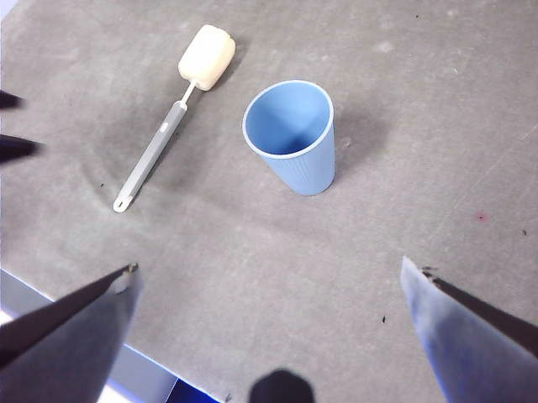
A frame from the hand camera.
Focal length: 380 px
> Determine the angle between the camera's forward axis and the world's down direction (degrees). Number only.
29
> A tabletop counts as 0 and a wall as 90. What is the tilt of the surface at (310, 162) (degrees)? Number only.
82
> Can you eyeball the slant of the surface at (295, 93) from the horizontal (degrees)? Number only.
84
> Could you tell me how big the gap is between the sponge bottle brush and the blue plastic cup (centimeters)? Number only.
15.1
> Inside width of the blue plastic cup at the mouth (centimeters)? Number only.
7.7
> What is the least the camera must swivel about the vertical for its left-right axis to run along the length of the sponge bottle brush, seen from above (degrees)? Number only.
52
